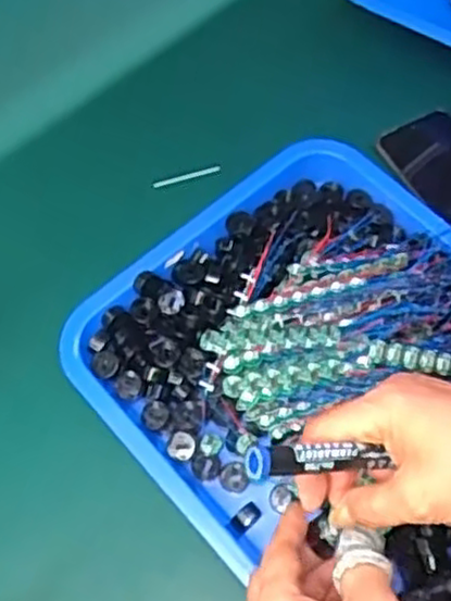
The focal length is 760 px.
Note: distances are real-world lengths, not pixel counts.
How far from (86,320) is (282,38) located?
1.052 ft

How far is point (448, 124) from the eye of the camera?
0.68 meters

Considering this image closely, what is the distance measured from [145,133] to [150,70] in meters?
0.06

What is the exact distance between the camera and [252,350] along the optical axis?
0.53 meters

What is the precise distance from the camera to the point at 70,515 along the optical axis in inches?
24.13

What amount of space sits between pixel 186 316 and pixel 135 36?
403mm

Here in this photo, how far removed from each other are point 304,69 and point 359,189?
15.1 cm

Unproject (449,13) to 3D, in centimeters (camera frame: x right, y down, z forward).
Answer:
(19.4, -24.9, 65.4)

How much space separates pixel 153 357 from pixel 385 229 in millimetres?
219

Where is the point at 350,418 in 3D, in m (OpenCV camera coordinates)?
(0.062, 0.058, 0.379)

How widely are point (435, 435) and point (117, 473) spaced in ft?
1.15

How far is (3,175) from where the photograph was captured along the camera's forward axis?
26.51 inches

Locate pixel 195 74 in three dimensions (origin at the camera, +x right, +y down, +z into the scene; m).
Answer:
(-0.028, -0.210, 0.703)

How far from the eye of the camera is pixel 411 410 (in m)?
0.37

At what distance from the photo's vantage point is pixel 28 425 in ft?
2.08

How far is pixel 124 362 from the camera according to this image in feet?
1.88

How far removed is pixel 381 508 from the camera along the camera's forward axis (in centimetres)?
37.7

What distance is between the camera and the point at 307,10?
67.8cm
